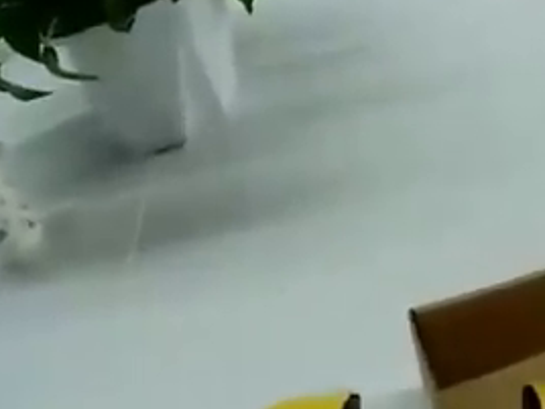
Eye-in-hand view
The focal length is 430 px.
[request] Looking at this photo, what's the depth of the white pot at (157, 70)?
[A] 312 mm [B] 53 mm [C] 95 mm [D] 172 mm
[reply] [A] 312 mm
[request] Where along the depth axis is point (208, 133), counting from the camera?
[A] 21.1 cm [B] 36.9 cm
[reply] [B] 36.9 cm
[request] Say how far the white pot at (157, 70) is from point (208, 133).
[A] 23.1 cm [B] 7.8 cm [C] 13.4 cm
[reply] [B] 7.8 cm
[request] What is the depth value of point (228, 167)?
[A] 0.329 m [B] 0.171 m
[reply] [A] 0.329 m
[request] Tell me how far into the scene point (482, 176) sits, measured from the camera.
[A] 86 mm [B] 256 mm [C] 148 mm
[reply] [B] 256 mm
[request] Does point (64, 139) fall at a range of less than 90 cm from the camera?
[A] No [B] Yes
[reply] [B] Yes
